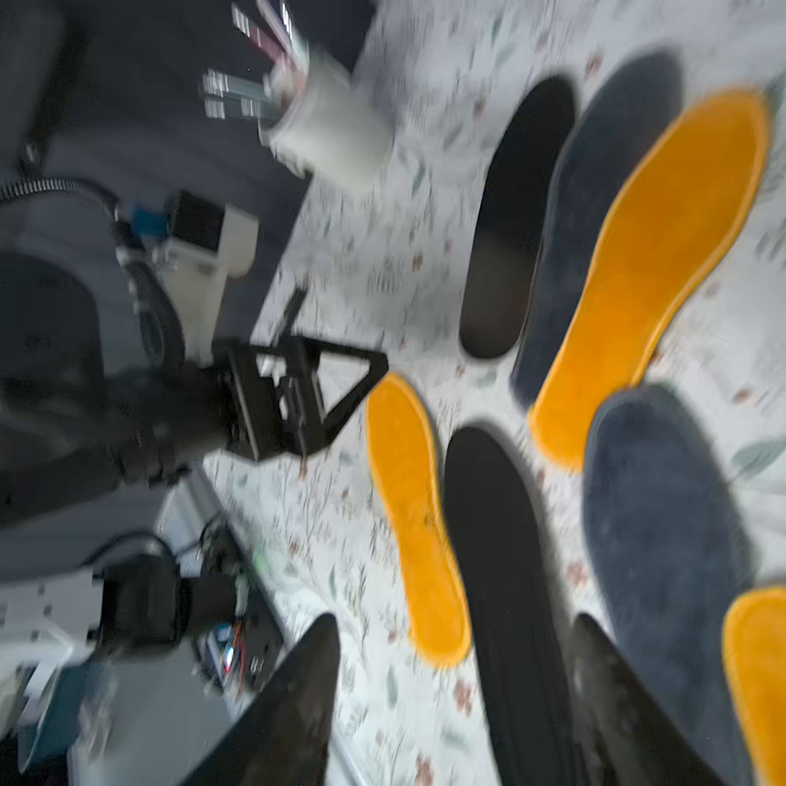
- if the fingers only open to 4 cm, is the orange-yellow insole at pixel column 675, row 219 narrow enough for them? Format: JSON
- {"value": false}
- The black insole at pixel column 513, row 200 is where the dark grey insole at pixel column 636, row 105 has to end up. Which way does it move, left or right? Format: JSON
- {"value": "left"}
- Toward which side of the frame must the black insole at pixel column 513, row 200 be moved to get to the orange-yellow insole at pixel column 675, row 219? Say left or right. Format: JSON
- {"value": "right"}
